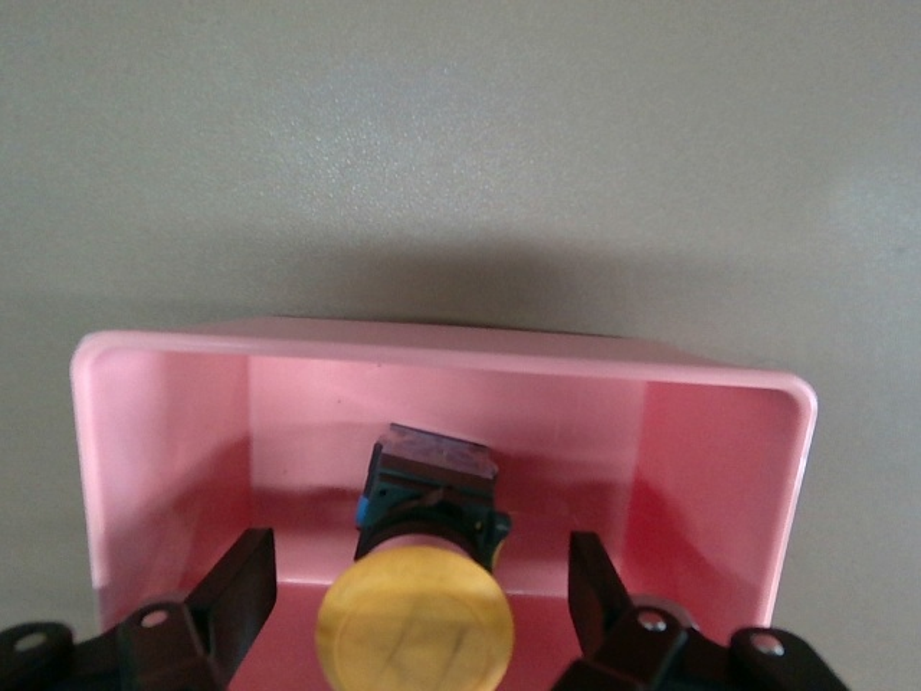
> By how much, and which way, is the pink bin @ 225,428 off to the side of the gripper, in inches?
2in left.
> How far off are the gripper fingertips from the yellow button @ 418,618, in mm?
60mm.
